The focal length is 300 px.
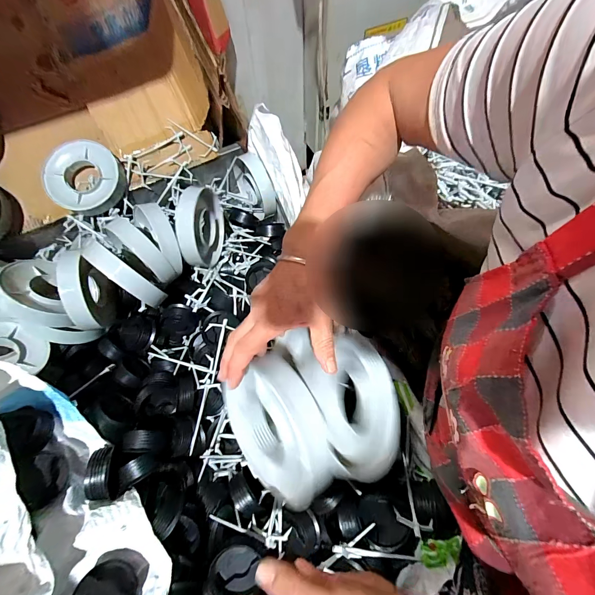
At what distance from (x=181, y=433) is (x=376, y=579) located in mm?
369

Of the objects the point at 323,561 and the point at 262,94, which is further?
the point at 262,94

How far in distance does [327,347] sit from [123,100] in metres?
0.774

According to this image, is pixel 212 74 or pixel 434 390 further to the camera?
pixel 212 74

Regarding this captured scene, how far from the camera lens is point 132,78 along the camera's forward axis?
71.1 cm

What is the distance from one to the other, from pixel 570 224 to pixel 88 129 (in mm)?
899

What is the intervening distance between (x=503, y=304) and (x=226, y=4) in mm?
674

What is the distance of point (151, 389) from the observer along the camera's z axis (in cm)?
53.0

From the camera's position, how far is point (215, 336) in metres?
0.599

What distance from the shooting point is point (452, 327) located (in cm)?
29.0

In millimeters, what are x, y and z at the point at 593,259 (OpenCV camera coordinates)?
(166, -22, 165)

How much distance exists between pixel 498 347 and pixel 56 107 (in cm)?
95.9

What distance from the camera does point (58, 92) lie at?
2.220 ft

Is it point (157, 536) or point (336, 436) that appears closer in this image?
point (336, 436)

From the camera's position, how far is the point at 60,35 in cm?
66.8

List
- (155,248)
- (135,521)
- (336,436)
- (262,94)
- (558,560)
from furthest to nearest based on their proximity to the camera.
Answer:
(262,94), (155,248), (135,521), (336,436), (558,560)

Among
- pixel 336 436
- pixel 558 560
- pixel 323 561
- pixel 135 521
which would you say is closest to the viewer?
pixel 558 560

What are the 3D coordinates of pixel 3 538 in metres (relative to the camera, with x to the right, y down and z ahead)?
(-0.352, 0.289, 0.354)

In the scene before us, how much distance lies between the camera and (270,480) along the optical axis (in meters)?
0.341

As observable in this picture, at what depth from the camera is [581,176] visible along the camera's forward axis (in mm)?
163

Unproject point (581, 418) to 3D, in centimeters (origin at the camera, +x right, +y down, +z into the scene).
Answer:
(16.5, 7.0, 17.2)

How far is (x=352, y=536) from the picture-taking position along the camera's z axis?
1.433ft

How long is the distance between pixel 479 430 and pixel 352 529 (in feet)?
1.118
